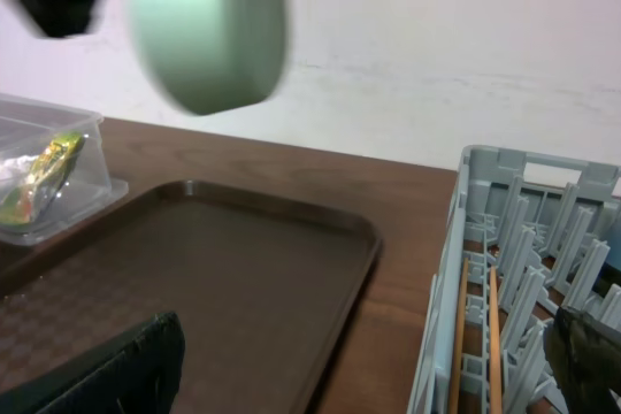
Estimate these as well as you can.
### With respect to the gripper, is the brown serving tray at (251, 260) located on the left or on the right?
That's left.

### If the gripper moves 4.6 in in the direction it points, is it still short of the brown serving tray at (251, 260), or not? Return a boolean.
true

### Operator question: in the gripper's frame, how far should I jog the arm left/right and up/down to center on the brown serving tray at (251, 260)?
It's 4.4 in left and 5.4 in down in the gripper's frame.

